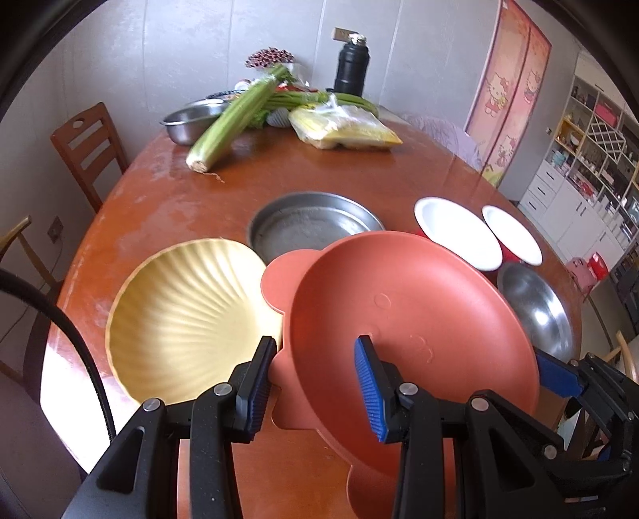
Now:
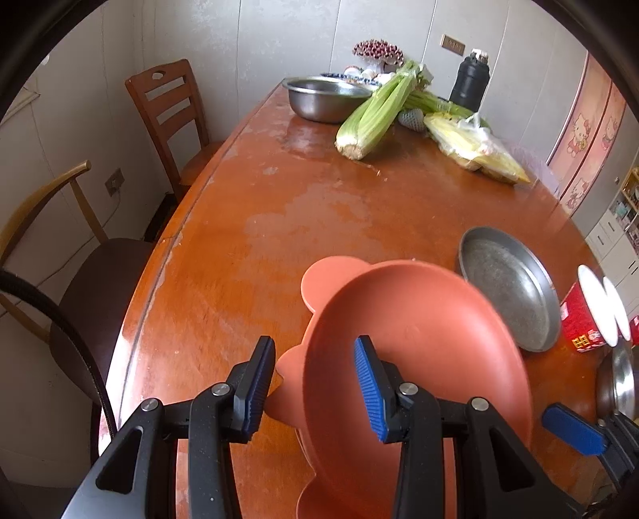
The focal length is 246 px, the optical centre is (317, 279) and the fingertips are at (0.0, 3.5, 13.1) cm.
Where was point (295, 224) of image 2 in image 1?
[144, 234]
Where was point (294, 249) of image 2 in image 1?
[139, 251]
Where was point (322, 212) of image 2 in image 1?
[163, 221]
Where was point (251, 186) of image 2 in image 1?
[124, 214]
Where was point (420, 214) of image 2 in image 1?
[243, 201]
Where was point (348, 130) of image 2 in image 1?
[194, 149]
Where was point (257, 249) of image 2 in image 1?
[119, 257]
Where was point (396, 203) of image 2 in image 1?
[225, 198]
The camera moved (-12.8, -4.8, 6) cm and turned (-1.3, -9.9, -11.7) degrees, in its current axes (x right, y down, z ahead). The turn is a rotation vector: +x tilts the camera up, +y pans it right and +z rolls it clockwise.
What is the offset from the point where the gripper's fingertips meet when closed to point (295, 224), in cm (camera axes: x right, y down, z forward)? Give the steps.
In image 1: (144, 234)
Lens distortion: too large to triangulate
Depth ≈ 20.4 cm
Right of the camera = (x - centre x) * depth / focal length = (295 - 317) * 20.4 / 246 = -1.8 cm
Down from the camera = (y - centre y) * depth / focal length = (224 - 279) * 20.4 / 246 = -4.6 cm
Offset = (right, down, depth) - fingertips = (-1.8, -4.6, 20.4) - (0.0, 3.5, 13.1) = (-1.8, -8.1, 7.3) cm
Between the fingers? no
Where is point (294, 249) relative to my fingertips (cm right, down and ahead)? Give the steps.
In image 1: (139, 251)
Lens distortion: too large to triangulate
Depth ≈ 18.7 cm
Right of the camera = (x - centre x) * depth / focal length = (294 - 317) * 18.7 / 246 = -1.7 cm
Down from the camera = (y - centre y) * depth / focal length = (249 - 279) * 18.7 / 246 = -2.3 cm
Offset = (right, down, depth) - fingertips = (-1.7, -2.3, 18.7) - (0.0, 3.5, 13.1) = (-1.7, -5.8, 5.6) cm
Between the fingers? no
